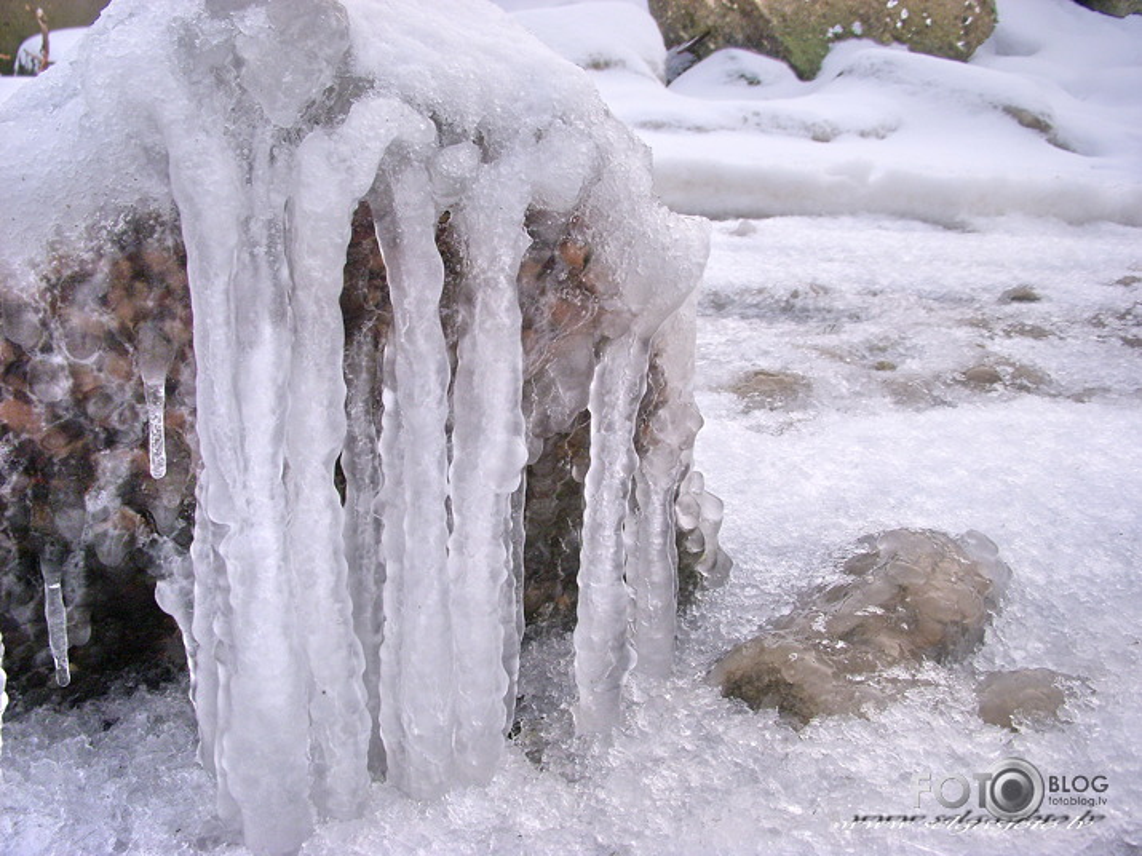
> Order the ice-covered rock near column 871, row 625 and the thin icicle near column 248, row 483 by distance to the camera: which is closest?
the thin icicle
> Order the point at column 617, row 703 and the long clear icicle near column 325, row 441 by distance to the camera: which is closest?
the long clear icicle near column 325, row 441
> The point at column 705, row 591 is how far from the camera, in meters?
0.97 meters
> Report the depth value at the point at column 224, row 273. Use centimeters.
70 centimeters
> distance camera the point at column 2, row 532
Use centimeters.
78 centimeters
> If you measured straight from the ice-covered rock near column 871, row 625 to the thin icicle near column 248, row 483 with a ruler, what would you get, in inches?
15 inches
